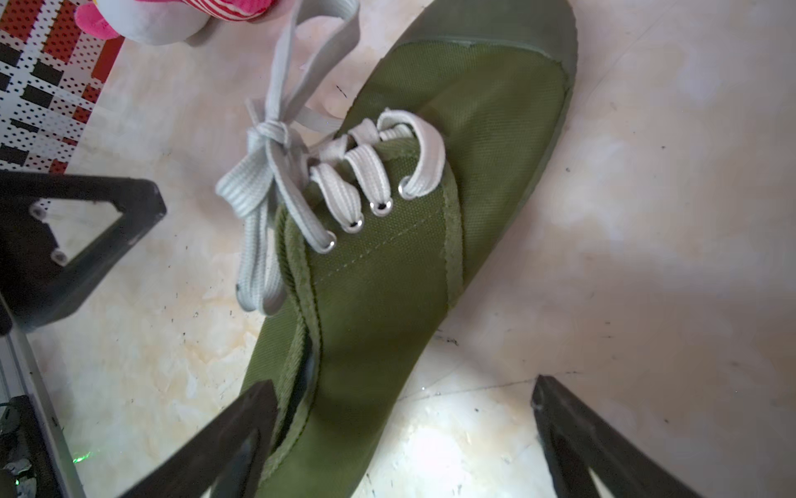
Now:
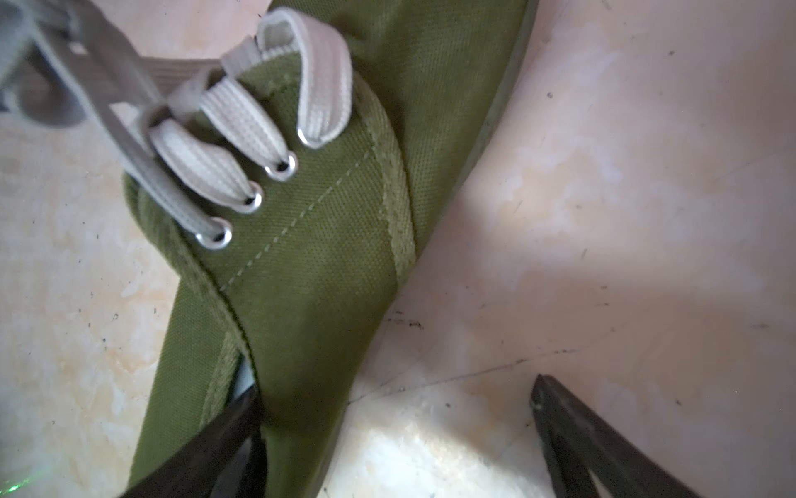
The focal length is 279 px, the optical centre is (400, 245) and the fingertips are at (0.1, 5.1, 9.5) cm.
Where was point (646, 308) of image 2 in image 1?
[640, 343]
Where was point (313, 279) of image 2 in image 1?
[384, 290]
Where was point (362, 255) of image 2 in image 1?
[424, 281]
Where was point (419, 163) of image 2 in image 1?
[472, 223]
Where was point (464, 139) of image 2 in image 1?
[505, 209]
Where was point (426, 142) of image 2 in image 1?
[478, 209]
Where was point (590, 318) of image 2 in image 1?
[595, 347]
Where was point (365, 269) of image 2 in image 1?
[425, 291]
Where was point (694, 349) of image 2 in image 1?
[679, 379]
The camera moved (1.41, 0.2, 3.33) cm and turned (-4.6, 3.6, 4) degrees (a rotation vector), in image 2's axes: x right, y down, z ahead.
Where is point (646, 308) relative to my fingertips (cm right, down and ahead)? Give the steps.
Match in image 1: (640, 343)
Lens distortion: small
Without the rotation = (640, 343) rotated by (4.6, -3.6, -4) degrees = (611, 299)
Parallax in x = 611 − 646 = -35 px
Pixels from centre = 611 − 400 = 211 px
Depth = (focal length × move right − pixels from centre × move ahead) ÷ parallax = (279 × 1.41 − 211 × 3.33) ÷ (-35) = (393.39 − 702.63) ÷ (-35) = -309.24 ÷ (-35) = 8.8 cm
Right of the camera = (x − centre x) × depth ÷ focal length = (646 − 400) × 8.8 ÷ 279 = 7.8 cm
Down from the camera = (y − centre y) × depth ÷ focal length = (308 − 245) × 8.8 ÷ 279 = 2.0 cm
Offset = (right, down, depth) − fingertips = (7.8, 2.0, 8.8) − (0.1, 5.1, 9.5) = (7.7, -3.1, -0.7) cm
Between the fingers? no
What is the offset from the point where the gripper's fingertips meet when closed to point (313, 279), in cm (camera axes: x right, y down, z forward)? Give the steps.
Match in image 1: (384, 290)
Lens distortion: small
Without the rotation = (384, 290) rotated by (4.6, -3.6, -4) degrees = (369, 269)
Parallax in x = 369 − 313 = 56 px
Pixels from centre = 369 − 400 = -31 px
Depth = (focal length × move right − pixels from centre × move ahead) ÷ parallax = (279 × 1.41 − (-31) × 3.33) ÷ 56 = (393.39 − (-103.23)) ÷ 56 = 496.62 ÷ 56 = 8.9 cm
Right of the camera = (x − centre x) × depth ÷ focal length = (313 − 400) × 8.9 ÷ 279 = -2.8 cm
Down from the camera = (y − centre y) × depth ÷ focal length = (279 − 245) × 8.9 ÷ 279 = 1.1 cm
Offset = (right, down, depth) − fingertips = (-2.8, 1.1, 8.9) − (0.1, 5.1, 9.5) = (-2.9, -4.0, -0.6) cm
Between the fingers? no
